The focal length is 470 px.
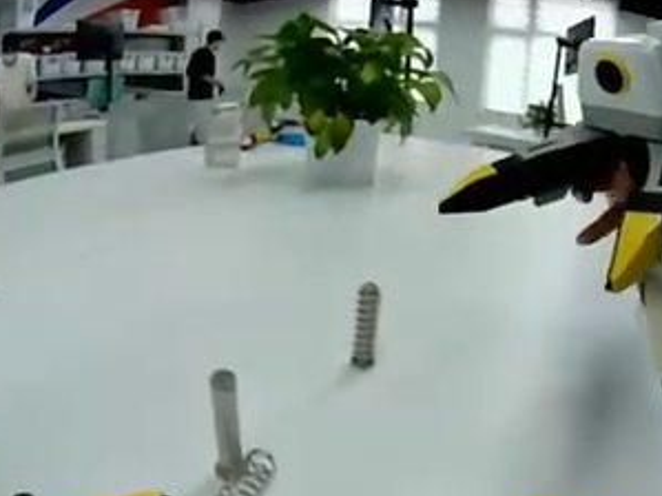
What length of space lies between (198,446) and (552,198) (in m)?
0.284

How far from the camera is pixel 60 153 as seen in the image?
283.1 centimetres

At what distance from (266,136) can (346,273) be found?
3.286 ft

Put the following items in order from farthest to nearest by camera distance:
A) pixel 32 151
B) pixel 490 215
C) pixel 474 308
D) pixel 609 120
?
pixel 32 151, pixel 490 215, pixel 474 308, pixel 609 120

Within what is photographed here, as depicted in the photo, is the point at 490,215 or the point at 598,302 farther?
the point at 490,215

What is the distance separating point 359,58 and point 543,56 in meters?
5.084

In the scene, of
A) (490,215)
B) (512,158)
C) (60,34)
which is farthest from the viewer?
(60,34)

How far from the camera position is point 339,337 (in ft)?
1.125

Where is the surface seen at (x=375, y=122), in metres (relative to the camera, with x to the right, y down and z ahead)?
(0.081, -0.235, 0.855)

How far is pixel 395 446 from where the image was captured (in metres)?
0.232

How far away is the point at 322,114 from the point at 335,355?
0.571m

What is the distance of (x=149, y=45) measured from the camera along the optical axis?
5572 mm

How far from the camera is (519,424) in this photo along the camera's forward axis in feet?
0.817

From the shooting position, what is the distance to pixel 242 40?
6685 mm

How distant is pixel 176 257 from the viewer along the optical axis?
0.486 meters

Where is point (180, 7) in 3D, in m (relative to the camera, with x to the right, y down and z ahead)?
(-2.227, -3.568, 6.036)

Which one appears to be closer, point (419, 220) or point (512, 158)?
point (512, 158)

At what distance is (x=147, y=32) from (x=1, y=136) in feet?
12.416

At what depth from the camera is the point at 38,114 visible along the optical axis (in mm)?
2566

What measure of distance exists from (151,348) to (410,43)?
684mm

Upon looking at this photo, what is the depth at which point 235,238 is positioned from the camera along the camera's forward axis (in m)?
0.553

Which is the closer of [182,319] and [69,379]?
[69,379]

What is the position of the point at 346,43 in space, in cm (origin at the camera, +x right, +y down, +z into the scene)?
(2.5, -37.5, 80.2)
